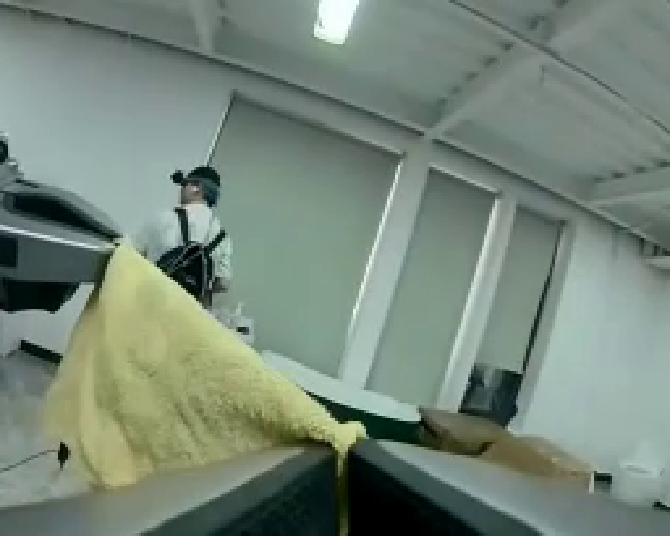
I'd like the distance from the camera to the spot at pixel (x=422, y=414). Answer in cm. 312.7 cm
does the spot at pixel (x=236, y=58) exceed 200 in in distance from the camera no
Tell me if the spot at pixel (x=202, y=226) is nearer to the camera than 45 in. no
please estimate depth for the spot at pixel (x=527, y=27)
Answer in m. 1.896 m
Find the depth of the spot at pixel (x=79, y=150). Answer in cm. 292.7 cm
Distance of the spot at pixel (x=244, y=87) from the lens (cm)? 319.5 cm
